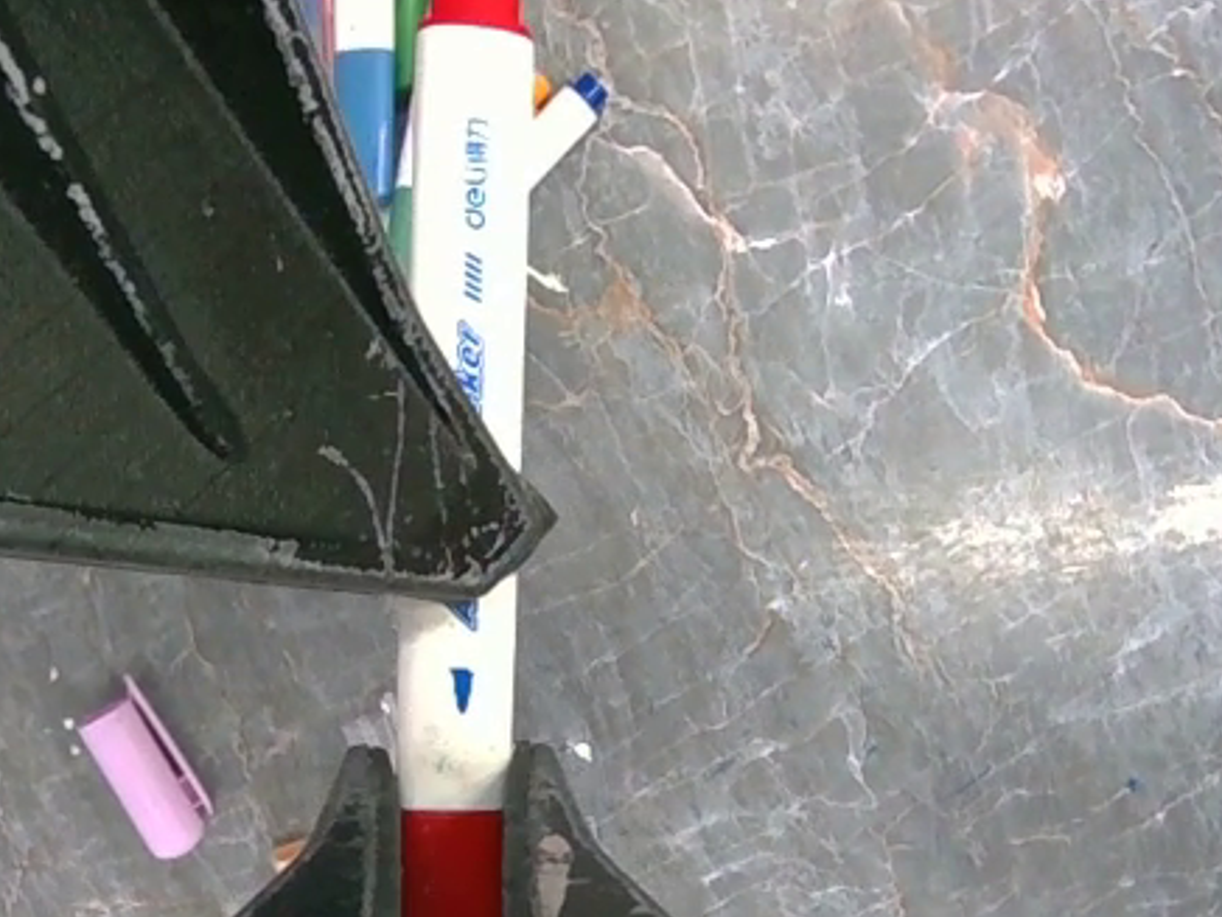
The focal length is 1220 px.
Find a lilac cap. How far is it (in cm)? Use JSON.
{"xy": [130, 747], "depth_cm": 29.0}
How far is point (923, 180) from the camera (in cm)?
25.7
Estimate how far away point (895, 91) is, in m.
0.253
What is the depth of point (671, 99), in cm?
25.9
